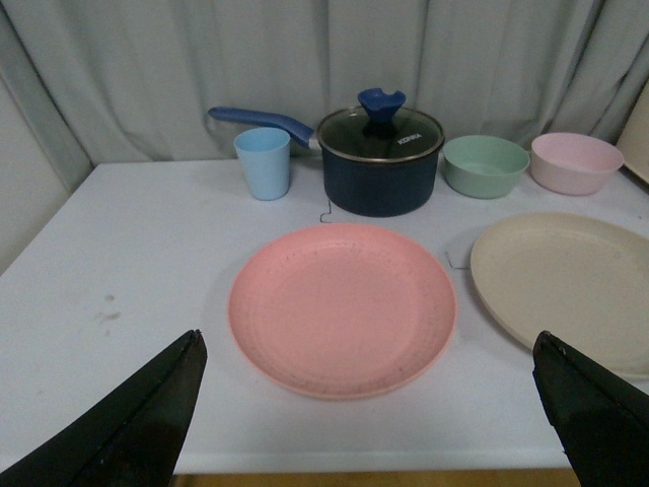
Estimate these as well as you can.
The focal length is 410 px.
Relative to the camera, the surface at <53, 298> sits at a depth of 18.1 inches.
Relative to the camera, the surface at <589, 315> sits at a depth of 15.7 inches.
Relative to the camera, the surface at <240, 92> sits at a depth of 22.9 inches.
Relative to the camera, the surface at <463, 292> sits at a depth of 17.4 inches.
